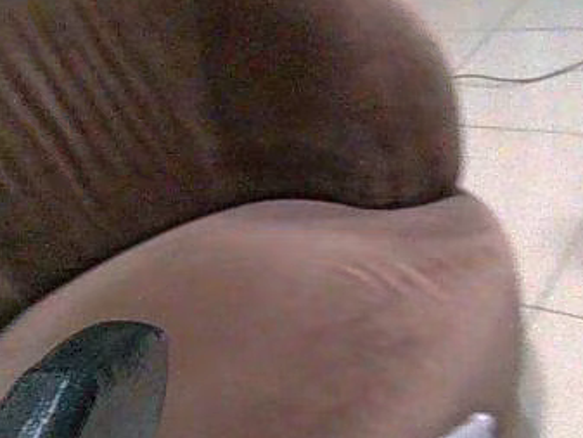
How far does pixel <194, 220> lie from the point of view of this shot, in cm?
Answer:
The depth of pixel <194, 220> is 99.1 cm.
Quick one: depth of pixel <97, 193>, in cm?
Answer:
From the viewpoint of this photo, pixel <97, 193> is 94.1 cm away.
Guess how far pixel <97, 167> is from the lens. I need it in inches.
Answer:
The camera sees pixel <97, 167> at a depth of 36.8 in.
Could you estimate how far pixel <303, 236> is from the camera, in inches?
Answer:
Relative to the camera, pixel <303, 236> sits at a depth of 33.5 in.
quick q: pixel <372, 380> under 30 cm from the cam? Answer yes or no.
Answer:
No
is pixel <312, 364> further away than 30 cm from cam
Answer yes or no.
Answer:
Yes
